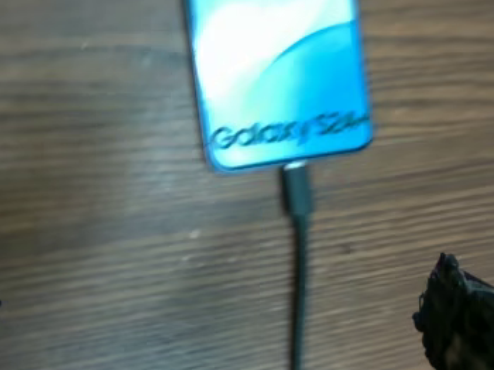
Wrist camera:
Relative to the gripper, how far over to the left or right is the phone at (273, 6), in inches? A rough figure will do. 1 to the right
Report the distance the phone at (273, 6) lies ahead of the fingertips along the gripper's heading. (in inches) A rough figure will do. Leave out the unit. 5
